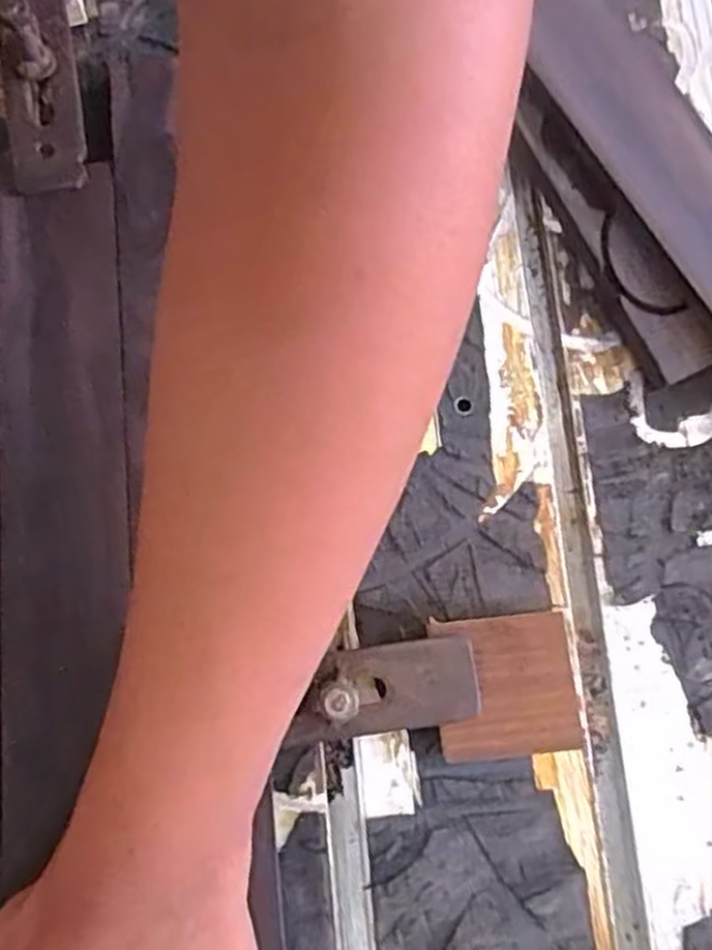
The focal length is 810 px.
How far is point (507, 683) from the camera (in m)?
0.28
